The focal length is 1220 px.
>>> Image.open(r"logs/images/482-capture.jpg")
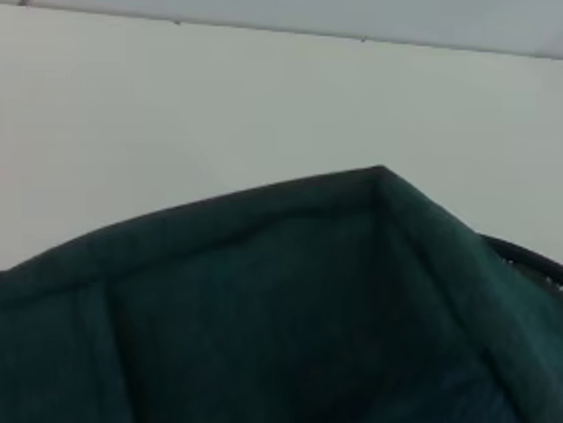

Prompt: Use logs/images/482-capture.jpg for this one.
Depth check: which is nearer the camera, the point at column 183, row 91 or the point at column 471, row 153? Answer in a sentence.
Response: The point at column 183, row 91 is nearer.

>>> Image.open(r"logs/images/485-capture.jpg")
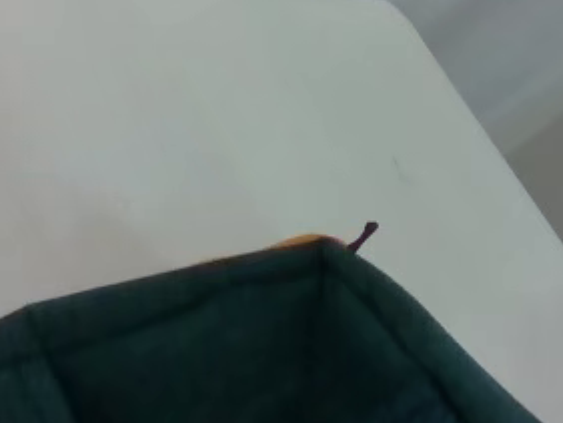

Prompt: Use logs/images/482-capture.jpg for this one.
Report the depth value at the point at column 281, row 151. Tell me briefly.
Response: 56.7 cm from the camera.

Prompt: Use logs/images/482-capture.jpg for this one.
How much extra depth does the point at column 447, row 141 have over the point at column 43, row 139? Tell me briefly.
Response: Around 19.0 cm, I think.

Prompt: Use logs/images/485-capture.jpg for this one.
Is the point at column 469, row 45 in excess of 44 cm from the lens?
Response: Yes

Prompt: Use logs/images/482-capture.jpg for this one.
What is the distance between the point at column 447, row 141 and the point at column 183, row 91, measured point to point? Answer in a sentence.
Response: I get 18.1 cm.

